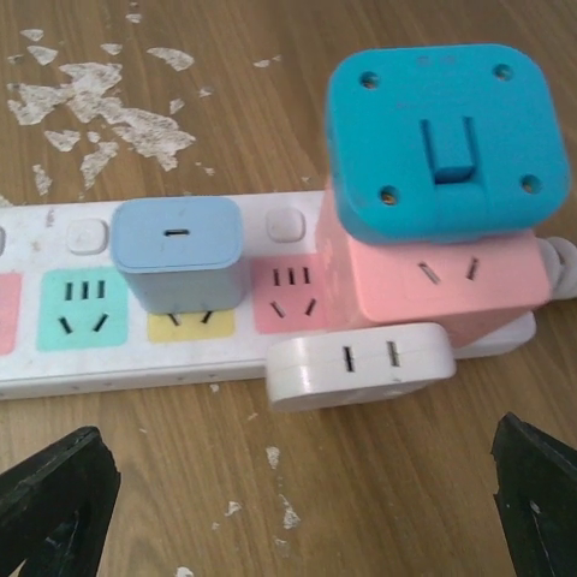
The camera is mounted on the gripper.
**To grab the socket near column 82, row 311, should the gripper head left or right in the camera's view?
[a] right
[b] left**
[b] left

**If the hand sits mid-frame, which side of it, left or right, has more room to spare because of the socket?
[a] left
[b] right**
[b] right

**Where would you grab the light-blue charger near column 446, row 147, its left or right side, to pull it in toward the middle of the image?
[a] right
[b] left**
[b] left

**Imagine arms parked at each side of the frame. Which arm, left or right, would need to stretch more to reach the light-blue charger?
[a] right
[b] left**
[b] left

